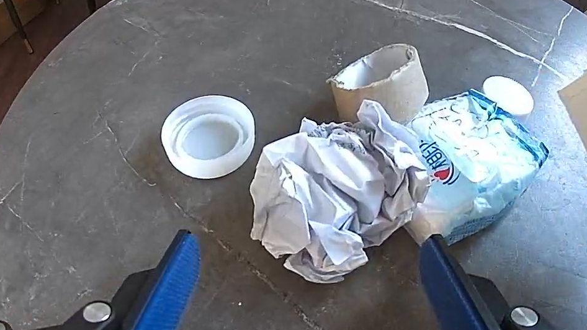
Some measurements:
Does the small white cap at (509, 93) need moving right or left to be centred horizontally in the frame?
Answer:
left
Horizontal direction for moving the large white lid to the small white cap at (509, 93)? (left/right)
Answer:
right
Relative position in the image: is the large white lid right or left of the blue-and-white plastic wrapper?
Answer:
left
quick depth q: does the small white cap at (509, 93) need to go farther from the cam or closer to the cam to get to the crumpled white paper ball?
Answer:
closer
